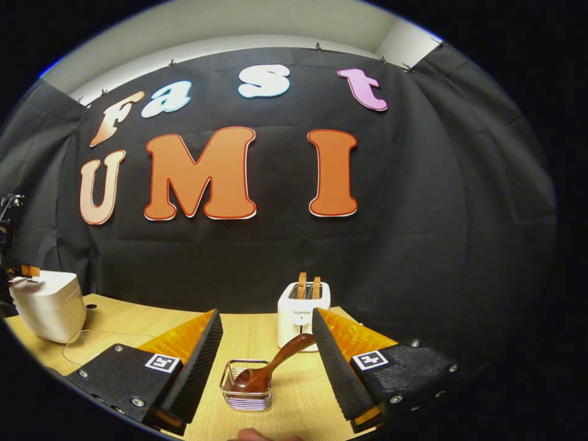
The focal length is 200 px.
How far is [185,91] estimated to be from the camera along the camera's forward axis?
0.430m

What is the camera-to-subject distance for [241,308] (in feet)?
1.702

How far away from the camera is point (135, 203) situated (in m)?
0.426

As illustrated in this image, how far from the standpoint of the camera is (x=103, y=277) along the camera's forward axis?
42.3 centimetres

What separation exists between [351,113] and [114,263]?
0.959 m

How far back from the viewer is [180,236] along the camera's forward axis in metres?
0.462

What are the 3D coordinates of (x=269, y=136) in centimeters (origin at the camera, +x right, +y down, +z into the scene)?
(-6.0, -25.9, 48.9)

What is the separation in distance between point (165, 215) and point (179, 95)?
1.470ft

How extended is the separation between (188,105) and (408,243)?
0.829 m

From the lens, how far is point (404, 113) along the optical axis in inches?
21.53

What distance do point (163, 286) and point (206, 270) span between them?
167 millimetres

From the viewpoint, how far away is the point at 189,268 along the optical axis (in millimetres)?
477

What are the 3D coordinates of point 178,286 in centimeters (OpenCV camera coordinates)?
(-33.3, 22.4, 47.5)

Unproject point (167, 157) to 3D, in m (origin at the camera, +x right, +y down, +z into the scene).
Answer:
(-0.339, -0.204, 0.432)

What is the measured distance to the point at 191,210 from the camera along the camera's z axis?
458 millimetres

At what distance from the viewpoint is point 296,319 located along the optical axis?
360 mm

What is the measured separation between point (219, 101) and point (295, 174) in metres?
0.351

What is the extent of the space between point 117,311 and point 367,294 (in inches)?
33.26
